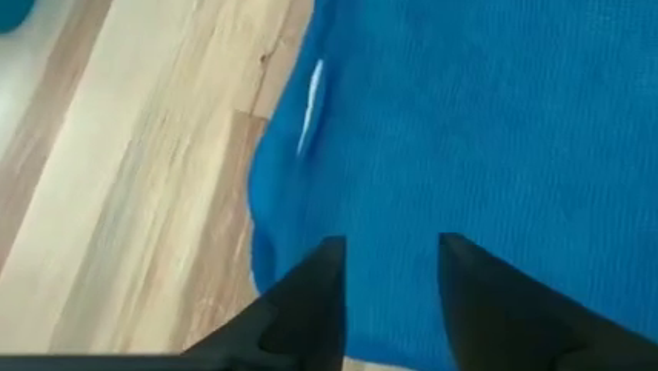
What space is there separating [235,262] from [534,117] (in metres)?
0.117

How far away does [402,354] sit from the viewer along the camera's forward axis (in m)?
0.151

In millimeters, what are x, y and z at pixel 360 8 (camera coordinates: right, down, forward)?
(11, -63, 174)

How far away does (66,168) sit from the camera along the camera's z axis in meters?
0.233

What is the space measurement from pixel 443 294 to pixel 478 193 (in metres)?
0.061

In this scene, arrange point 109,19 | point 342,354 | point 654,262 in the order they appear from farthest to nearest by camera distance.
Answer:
point 109,19
point 654,262
point 342,354

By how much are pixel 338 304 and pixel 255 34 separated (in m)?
0.155

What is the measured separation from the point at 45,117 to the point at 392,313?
197 mm

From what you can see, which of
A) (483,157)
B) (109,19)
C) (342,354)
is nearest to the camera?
(342,354)

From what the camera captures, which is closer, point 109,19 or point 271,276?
point 271,276

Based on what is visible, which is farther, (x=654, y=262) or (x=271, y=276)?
(x=271, y=276)

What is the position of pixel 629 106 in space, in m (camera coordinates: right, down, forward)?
(0.089, -0.023, 0.144)

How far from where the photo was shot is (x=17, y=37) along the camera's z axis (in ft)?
0.871

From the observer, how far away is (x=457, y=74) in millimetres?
161

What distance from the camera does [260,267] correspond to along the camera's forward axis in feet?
0.576

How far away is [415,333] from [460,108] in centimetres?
7.1

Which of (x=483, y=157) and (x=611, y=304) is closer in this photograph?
(x=611, y=304)

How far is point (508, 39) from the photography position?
15.8 cm

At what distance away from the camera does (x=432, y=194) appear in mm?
156

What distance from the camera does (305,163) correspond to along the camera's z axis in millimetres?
174

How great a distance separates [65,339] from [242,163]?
10.7 centimetres

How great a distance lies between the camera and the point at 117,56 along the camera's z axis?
0.236m

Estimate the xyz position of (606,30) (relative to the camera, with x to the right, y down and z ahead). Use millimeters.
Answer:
(87, -49, 151)
